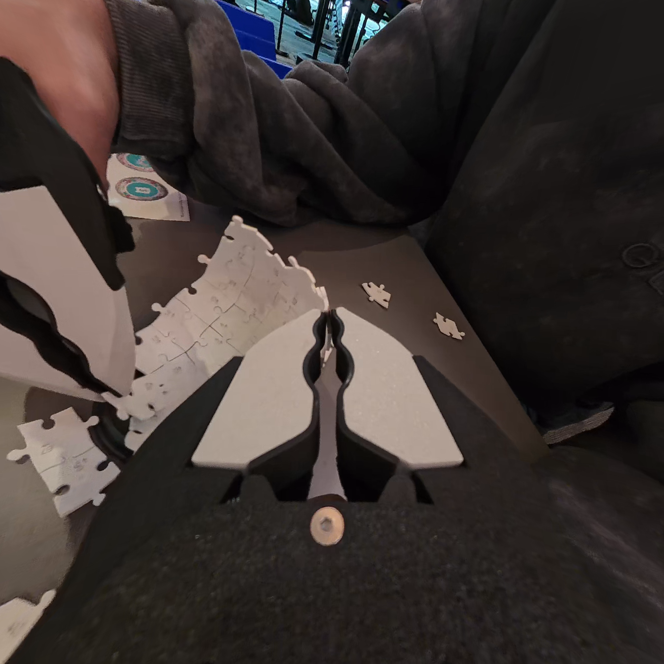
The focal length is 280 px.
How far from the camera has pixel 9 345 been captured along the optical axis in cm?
10.8

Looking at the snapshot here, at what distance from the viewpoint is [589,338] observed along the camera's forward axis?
0.865 feet

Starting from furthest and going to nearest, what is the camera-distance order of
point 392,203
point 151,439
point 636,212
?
point 392,203 → point 636,212 → point 151,439

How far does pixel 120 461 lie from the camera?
16.2 centimetres

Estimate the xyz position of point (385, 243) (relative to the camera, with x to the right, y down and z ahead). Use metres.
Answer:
(0.076, -0.125, 0.397)

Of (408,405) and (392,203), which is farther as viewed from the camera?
(392,203)

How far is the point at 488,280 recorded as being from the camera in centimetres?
33.1

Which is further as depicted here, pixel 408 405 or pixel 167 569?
pixel 408 405

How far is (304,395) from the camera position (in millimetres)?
80

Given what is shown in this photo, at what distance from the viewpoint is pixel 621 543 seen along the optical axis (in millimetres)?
176

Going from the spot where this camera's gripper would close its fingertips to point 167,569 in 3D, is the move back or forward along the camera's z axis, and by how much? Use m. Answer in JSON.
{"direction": "back", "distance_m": 0.099}

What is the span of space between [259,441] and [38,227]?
111 mm

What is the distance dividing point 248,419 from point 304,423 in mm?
15

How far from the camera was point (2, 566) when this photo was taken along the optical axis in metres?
0.128

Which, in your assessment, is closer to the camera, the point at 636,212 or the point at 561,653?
the point at 561,653

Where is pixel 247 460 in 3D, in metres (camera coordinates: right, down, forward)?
(-0.019, 0.029, 0.063)

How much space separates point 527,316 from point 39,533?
41.1 cm

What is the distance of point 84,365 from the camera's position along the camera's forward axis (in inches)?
4.72

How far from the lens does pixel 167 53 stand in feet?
0.542

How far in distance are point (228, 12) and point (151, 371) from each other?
23.05 inches

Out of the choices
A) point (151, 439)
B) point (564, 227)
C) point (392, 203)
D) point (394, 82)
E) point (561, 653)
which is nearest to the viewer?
point (561, 653)

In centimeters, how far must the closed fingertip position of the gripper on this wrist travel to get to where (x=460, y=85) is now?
32.6

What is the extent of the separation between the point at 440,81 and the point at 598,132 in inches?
6.45

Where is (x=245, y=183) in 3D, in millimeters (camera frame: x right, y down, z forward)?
(-78, -132, 249)

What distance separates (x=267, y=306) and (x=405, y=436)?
13.9 cm

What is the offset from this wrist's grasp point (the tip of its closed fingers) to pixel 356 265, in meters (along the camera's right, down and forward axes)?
(0.031, -0.073, 0.204)

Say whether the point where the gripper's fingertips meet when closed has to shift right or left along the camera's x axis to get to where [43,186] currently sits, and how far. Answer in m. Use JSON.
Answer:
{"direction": "left", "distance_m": 0.098}
